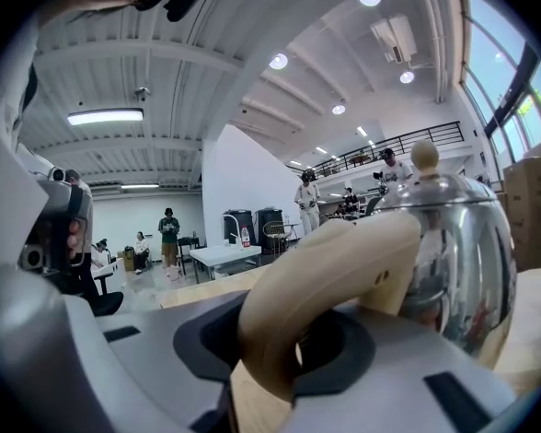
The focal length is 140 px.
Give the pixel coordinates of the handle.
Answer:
(327,281)

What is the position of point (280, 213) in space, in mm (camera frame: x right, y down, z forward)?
(239, -81, 3431)

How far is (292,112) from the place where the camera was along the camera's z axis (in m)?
5.64

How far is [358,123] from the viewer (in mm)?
4933

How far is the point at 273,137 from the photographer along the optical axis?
732.7 cm

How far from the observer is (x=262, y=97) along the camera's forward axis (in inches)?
183.13

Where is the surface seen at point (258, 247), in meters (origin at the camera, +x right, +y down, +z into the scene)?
(-0.111, 0.275, 1.217)

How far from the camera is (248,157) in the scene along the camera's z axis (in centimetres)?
351.9

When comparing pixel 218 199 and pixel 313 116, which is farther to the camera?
pixel 313 116

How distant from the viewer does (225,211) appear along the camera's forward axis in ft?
9.17

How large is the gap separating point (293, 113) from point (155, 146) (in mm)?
5965

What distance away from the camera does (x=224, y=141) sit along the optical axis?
3.06 m

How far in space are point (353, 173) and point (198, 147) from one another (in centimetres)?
580.4

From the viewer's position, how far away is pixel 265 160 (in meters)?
3.94

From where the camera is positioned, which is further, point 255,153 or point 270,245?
point 255,153

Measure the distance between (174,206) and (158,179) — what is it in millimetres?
1304

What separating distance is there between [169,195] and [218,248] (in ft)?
15.44
